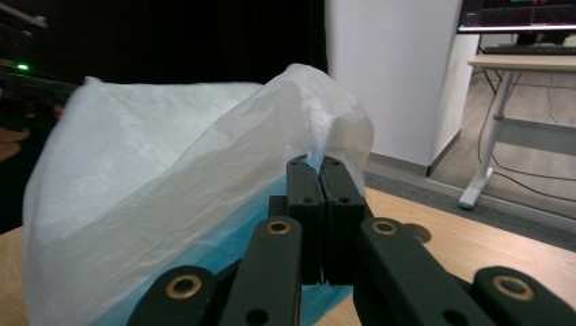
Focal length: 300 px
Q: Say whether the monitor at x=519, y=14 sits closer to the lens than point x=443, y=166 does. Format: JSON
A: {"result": true}
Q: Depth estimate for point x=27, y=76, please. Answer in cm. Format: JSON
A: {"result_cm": 27.0}
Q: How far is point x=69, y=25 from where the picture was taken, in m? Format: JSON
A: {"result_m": 1.050}
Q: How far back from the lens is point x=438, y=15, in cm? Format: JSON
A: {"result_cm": 149.3}
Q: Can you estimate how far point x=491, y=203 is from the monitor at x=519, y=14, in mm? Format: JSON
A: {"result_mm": 922}
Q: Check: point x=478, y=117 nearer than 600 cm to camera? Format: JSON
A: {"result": true}
